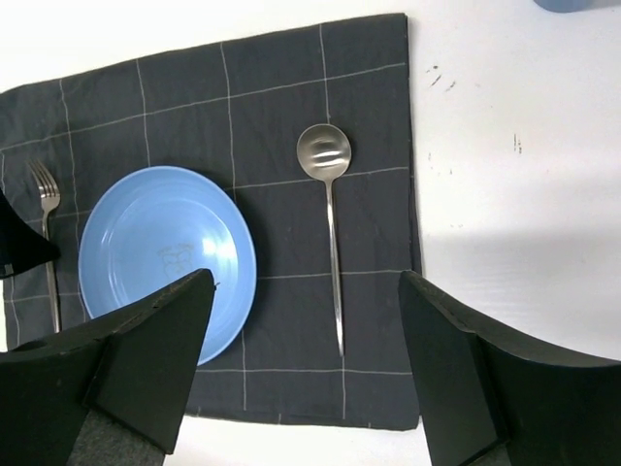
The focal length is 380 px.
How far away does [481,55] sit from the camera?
1.060 feet

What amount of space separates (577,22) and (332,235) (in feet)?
0.876

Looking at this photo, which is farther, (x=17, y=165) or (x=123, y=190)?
(x=17, y=165)

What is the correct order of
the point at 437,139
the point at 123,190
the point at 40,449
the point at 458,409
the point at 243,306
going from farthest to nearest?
the point at 123,190 → the point at 243,306 → the point at 437,139 → the point at 458,409 → the point at 40,449

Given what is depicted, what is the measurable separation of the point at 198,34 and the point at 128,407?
0.393 metres

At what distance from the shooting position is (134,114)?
0.402m

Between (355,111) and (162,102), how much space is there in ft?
0.666

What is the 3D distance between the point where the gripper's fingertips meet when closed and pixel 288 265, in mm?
217

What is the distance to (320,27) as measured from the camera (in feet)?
1.154

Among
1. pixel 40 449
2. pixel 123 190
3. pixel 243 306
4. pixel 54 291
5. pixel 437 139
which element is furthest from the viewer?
pixel 54 291

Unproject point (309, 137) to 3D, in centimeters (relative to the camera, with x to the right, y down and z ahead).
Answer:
(-0.9, -8.2, 33.8)

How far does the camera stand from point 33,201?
435mm

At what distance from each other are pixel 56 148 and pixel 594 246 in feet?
1.791

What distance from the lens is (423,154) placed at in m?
0.337

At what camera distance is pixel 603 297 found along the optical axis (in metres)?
0.307

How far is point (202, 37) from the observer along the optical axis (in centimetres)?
38.5

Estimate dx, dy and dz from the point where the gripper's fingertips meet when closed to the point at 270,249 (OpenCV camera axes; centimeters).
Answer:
(-4.1, 0.0, 21.9)

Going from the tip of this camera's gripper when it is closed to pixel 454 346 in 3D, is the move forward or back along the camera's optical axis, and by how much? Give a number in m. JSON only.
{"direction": "back", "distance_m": 0.063}

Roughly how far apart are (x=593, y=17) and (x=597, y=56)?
3.1 centimetres

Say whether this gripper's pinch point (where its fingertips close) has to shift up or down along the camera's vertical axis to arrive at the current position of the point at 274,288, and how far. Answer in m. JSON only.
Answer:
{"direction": "down", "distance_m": 0.037}

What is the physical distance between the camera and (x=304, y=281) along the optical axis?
361 millimetres

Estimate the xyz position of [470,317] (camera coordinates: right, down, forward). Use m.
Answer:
(0.038, 0.022, 0.094)

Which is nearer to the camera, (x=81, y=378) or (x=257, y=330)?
(x=81, y=378)

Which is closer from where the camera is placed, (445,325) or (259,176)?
(445,325)

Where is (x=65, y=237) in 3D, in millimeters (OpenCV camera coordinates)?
(-287, 8, 426)

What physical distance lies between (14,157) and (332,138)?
0.383 meters

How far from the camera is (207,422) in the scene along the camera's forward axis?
391 mm
